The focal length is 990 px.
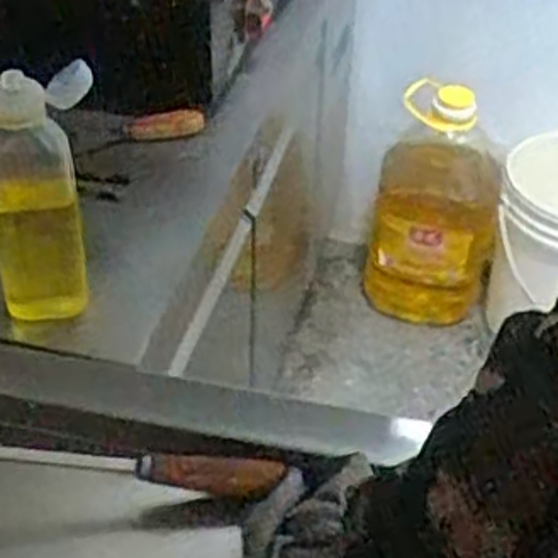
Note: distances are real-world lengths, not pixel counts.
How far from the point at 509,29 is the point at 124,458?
132.5 cm

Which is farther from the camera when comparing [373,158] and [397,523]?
[373,158]

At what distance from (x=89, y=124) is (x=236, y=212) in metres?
0.196

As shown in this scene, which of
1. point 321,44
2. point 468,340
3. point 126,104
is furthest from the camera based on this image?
point 468,340

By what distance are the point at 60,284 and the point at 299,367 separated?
3.332 feet

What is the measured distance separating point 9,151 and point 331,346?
1.197 meters

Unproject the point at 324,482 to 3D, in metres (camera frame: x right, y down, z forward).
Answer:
(0.032, 0.143, 0.714)

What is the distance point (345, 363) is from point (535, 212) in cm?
43.2

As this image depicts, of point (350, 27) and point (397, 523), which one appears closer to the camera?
point (397, 523)

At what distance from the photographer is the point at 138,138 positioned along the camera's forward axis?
40.10 inches

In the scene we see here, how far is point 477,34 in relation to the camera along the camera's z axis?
178.3 centimetres

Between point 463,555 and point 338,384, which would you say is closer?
point 463,555

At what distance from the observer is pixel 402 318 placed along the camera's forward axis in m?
1.917

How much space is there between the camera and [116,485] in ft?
2.414

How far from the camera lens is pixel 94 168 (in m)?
0.976

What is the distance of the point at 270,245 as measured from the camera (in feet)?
6.309

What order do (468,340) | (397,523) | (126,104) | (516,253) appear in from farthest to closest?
(468,340) → (516,253) → (126,104) → (397,523)

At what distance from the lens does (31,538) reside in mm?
738

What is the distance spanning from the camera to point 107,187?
903mm

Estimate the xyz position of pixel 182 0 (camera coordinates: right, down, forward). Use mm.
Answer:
(-94, -272, 956)

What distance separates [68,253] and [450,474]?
470mm

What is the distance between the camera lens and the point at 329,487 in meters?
0.702

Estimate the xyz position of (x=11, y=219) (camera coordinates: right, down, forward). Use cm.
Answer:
(-20.6, -4.6, 75.6)
